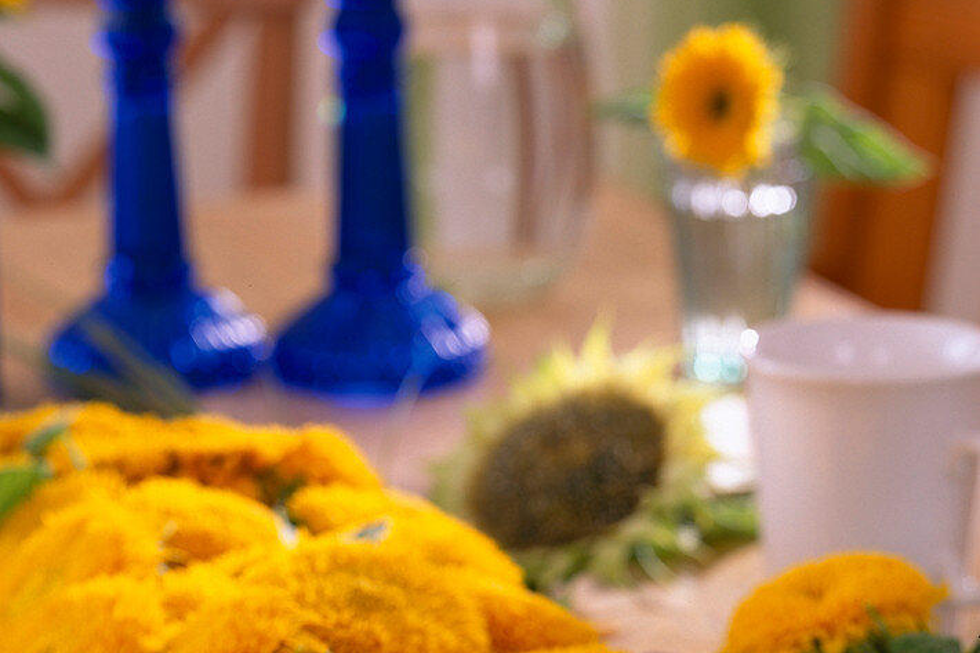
> How far does the small clear glass vase @ (x=736, y=257) lie from the point of view of this shot?
1.132 m
> Along the viewing direction, how far away is pixel (x=391, y=247)?
1.164 m
> Guess how far pixel (x=566, y=413) is from the lens.
1.036 m
> Is pixel (x=187, y=442) less than 1.3 m out from the lens? Reply YES or NO.
YES
> Give the 3D distance separating pixel (x=391, y=247) and the small clear glass vase @ (x=736, y=257).
0.147 m
> Estimate the camera's range to pixel (x=569, y=499).
1.013 m
